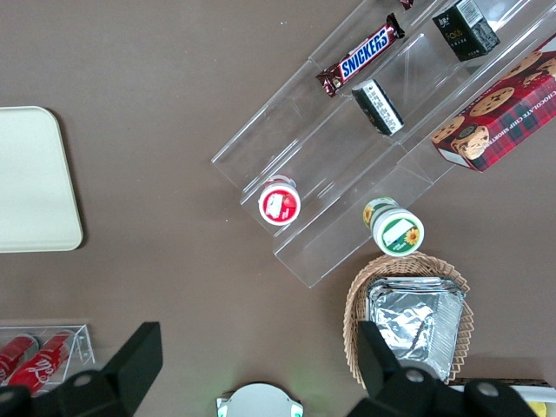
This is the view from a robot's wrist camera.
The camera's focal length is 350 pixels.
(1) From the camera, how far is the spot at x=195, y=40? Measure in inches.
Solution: 21.2 inches.
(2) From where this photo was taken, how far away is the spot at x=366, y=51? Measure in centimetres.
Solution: 47.5 centimetres.
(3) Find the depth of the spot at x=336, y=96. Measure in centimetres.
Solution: 54.9 centimetres.
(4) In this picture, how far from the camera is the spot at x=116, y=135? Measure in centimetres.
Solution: 57.7 centimetres.
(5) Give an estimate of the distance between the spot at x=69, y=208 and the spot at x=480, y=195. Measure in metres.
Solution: 0.721 metres.
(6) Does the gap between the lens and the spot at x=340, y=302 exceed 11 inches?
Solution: Yes.
